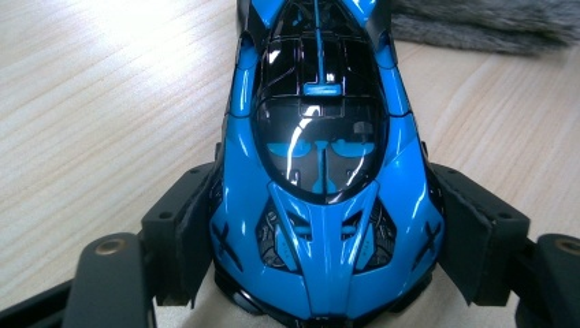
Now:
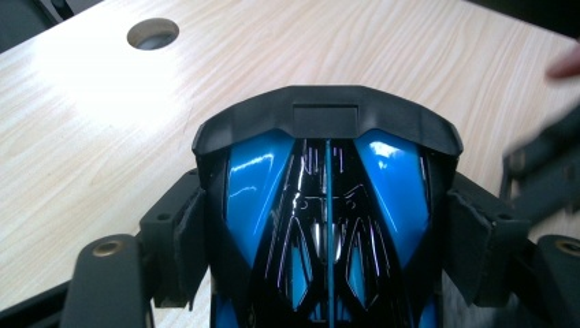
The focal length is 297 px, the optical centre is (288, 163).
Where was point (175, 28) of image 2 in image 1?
out of view
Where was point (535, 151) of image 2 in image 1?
moved
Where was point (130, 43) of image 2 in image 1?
out of view
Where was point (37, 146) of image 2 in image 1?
out of view
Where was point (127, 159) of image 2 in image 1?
out of view
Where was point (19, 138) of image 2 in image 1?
out of view
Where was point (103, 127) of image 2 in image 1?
out of view
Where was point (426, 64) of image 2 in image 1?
out of view
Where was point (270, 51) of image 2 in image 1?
out of view
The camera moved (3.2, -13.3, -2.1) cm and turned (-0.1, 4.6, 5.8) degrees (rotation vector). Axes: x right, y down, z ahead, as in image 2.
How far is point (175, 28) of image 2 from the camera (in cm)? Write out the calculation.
In image 1: out of view, so can't triangulate
Depth by eye ≈ 29.8 cm
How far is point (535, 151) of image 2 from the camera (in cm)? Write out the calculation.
In image 1: it moved, so can't triangulate
Depth by eye ≈ 11.1 cm
